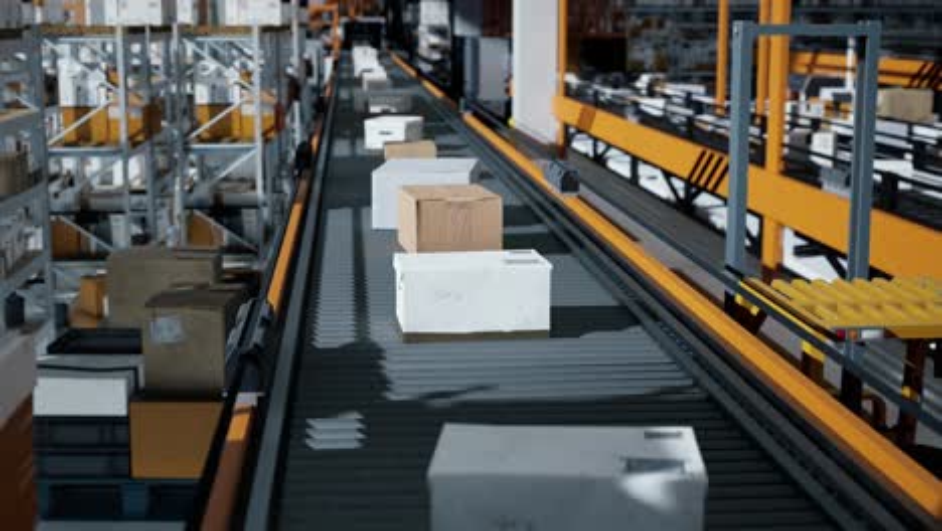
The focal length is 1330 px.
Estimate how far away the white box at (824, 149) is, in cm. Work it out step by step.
Endpoints: (822, 130), (822, 165)
Actual size ~ 34.7 cm
Apparent size = 165 - 130 = 35 px
Distance = focal length * actual size / apparent size = 1330 * 34.7 / 35 = 1318.6 cm
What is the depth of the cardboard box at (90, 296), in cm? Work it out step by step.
Endpoints: (97, 274), (97, 318)
Actual size ~ 35.9 cm
Apparent size = 318 - 274 = 44 px
Distance = focal length * actual size / apparent size = 1330 * 35.9 / 44 = 1085.2 cm
